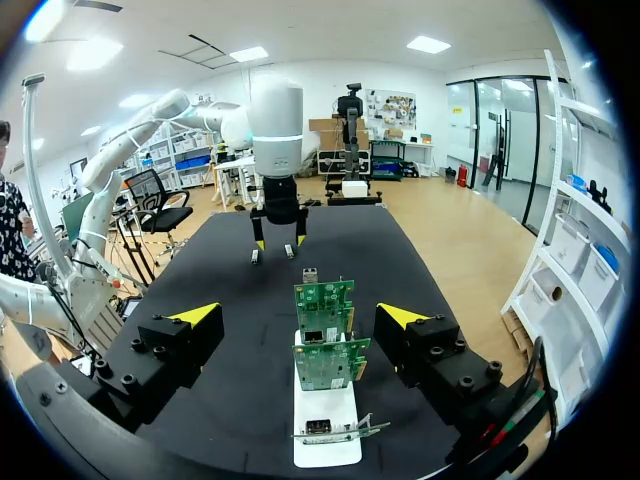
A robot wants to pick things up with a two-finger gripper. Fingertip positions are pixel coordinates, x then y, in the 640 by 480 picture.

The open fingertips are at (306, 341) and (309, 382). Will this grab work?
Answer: Yes

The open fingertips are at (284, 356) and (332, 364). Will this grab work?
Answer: No

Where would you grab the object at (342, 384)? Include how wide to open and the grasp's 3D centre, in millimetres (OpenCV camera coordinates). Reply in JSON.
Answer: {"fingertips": [[282, 360], [377, 354]], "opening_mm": 89, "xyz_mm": [23, 116, 168]}

